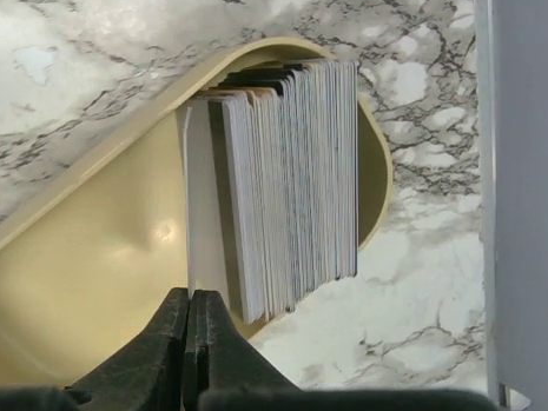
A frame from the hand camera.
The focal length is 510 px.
pixel x=429, y=216 depth value (m): 0.298
depth reading for the tan oval dish seen at x=58, y=292 (m): 0.221
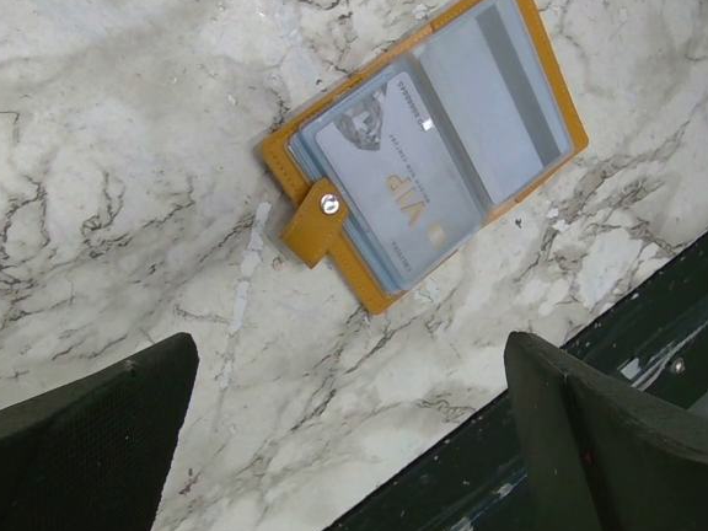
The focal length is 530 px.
the open mustard-orange wallet seen at x=312, y=231 depth value (m): 0.239
depth reading for pixel x=202, y=358 (m): 0.248
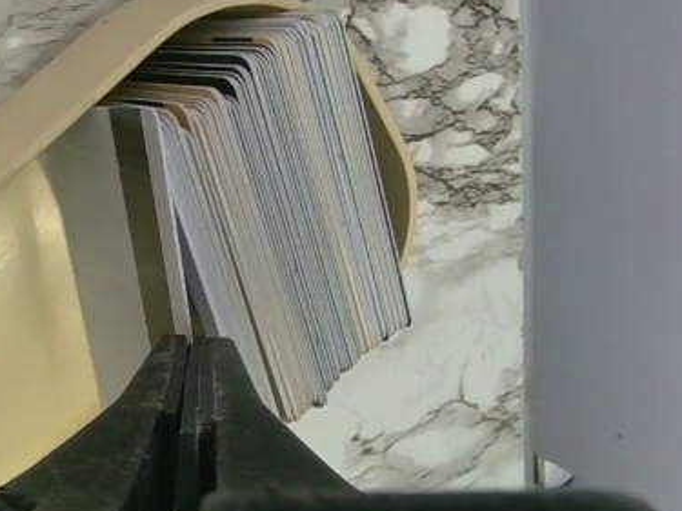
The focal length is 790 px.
pixel x=428, y=337 depth value (m): 0.307
depth reading for pixel x=644, y=324 (m): 0.353
